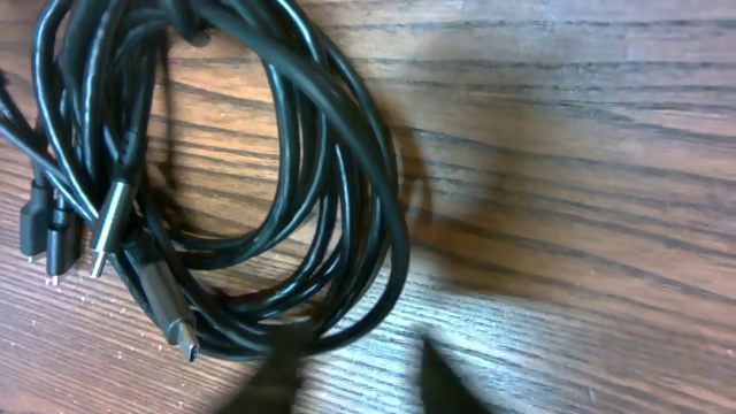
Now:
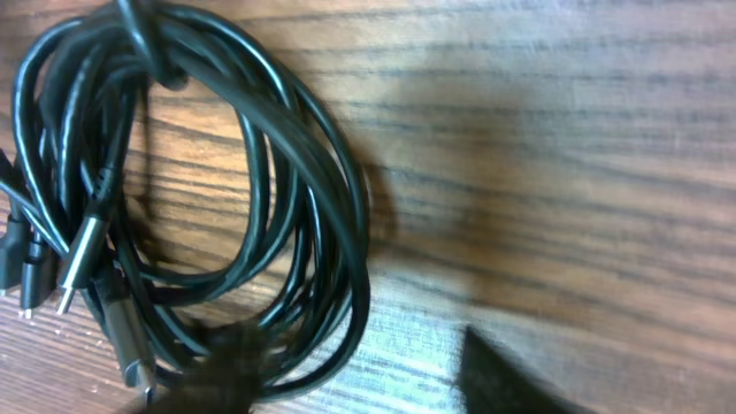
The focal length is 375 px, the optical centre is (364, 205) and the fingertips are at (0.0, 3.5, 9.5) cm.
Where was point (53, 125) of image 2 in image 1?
[74, 87]
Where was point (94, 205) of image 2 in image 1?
[121, 169]
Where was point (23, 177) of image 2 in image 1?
[47, 141]
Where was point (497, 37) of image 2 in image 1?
out of view
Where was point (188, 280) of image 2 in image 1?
[213, 245]
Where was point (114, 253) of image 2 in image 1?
[141, 218]
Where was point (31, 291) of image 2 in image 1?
[57, 258]
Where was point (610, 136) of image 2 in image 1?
[665, 89]
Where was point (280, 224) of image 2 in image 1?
[304, 189]
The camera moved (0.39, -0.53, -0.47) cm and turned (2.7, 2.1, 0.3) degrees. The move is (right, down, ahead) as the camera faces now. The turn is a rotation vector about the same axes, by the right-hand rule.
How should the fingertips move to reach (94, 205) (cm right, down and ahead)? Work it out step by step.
Match in image 1: (121, 169)
Lens distortion: small
Corrected for the turn = (121, 169) rotated by (-2.7, -2.1, -0.3) degrees = (102, 187)
Disparity in y = 187 - 205 = -18 px
Pixels from centre = 187 - 205 = -18 px
Depth = (focal length * move down - pixels from centre * move ahead) / disparity = (375 * (-0.53) - (-18) * (-0.47)) / (-18) = (-198.75 - 8.46) / (-18) = -207.21 / (-18) = 11.5 cm
Right of the camera = (x - centre x) * depth / focal length = (94 - 364) * 11.5 / 375 = -8.3 cm
Down from the camera = (y - centre y) * depth / focal length = (205 - 205) * 11.5 / 375 = 0.0 cm
Offset = (right, down, depth) - fingertips = (-8.3, 0.0, 11.5) - (0.0, 3.5, 9.5) = (-8.3, -3.5, 2.0) cm
Is that point where the fingertips would close? no
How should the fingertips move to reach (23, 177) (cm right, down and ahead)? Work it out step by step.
Match in image 1: (47, 141)
Lens distortion: small
Corrected for the turn = (47, 141) rotated by (-2.7, -2.1, -0.3) degrees = (25, 159)
Disparity in y = 159 - 177 = -18 px
Pixels from centre = 159 - 205 = -46 px
Depth = (focal length * move down - pixels from centre * move ahead) / disparity = (375 * (-0.53) - (-46) * (-0.47)) / (-18) = (-198.75 - 21.62) / (-18) = -220.37 / (-18) = 12.2 cm
Right of the camera ≈ -11.3 cm
Down from the camera ≈ -0.9 cm
Offset = (right, down, depth) - fingertips = (-11.3, -0.9, 12.2) - (0.0, 3.5, 9.5) = (-11.3, -4.4, 2.7) cm
Is that point where the fingertips would close? no
